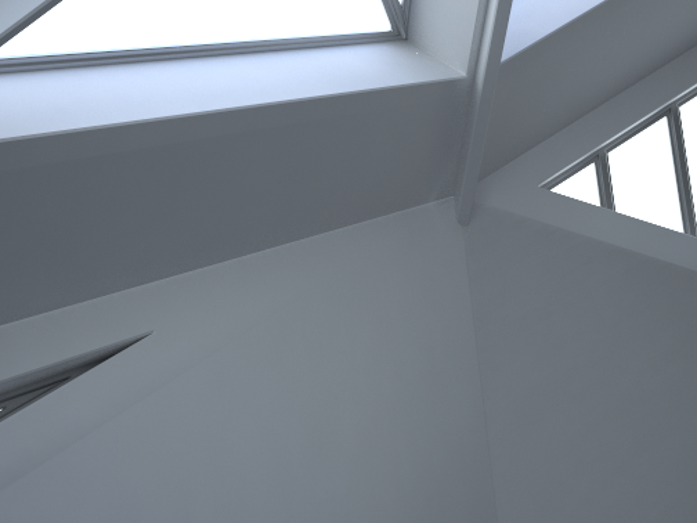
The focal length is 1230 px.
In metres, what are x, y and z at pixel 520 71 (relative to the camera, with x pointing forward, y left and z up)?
(16.26, -2.28, 2.50)

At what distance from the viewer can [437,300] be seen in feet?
53.5

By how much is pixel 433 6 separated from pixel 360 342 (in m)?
4.25

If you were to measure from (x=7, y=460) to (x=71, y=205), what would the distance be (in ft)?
7.43

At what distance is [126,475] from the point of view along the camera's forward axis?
11.4 metres

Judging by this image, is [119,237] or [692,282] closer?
[119,237]

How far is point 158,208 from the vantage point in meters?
11.9

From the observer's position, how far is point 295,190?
13754 mm

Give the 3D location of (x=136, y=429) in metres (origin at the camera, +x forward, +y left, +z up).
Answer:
(11.64, 2.00, -1.59)

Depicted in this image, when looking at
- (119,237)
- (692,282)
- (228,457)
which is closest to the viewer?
(119,237)

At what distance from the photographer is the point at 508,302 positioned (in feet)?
56.0

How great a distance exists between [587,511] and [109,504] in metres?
7.73

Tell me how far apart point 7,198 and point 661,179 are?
11.3 m

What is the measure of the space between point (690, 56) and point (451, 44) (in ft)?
16.2

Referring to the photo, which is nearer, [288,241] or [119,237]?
[119,237]

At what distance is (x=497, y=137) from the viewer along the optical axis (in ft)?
55.6

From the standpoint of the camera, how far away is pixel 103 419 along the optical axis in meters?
11.4

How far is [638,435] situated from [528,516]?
1.99m

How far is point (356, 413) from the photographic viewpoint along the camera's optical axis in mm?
14367

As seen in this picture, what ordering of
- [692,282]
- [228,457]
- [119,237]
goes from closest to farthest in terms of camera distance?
[119,237] → [228,457] → [692,282]

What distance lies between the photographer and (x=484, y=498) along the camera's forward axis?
1617cm

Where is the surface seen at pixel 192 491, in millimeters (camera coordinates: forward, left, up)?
(12030, 1527, -2264)

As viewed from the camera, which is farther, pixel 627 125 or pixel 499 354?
pixel 627 125
